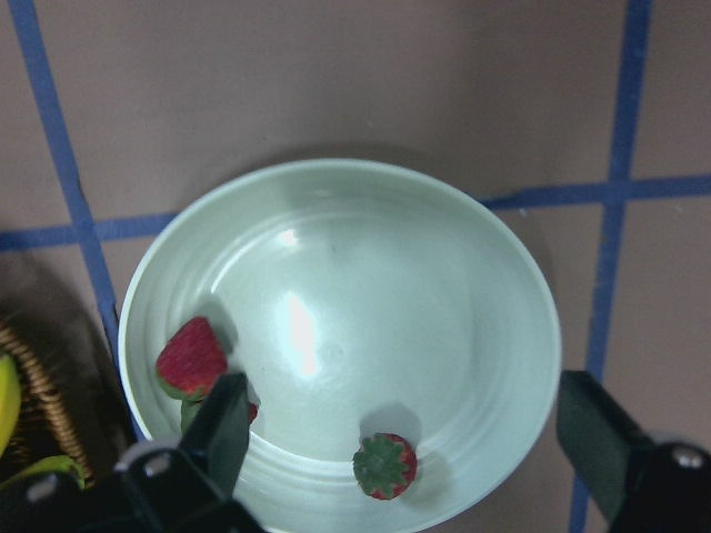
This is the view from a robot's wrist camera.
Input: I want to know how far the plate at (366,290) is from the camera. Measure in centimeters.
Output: 23.8 centimeters
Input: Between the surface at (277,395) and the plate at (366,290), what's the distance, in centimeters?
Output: 7.2 centimeters
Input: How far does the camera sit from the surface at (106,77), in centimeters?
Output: 21.1 centimeters
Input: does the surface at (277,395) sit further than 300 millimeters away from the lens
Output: Nope
